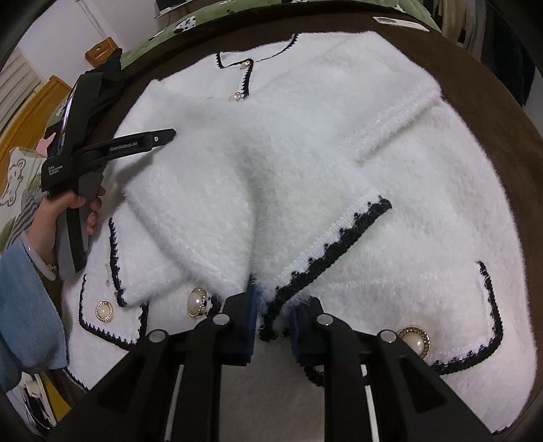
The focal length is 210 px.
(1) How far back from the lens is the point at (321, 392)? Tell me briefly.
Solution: It's 3.3 inches away.
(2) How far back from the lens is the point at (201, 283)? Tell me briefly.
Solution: It's 4.9 inches away.
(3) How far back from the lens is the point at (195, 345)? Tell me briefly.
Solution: It's 2.4 inches away.
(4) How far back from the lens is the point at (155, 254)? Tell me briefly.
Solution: It's 5.7 inches away.
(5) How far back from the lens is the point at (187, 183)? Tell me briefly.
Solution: It's 6.1 inches away.
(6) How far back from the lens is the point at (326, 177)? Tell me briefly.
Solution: It's 4.4 inches away.
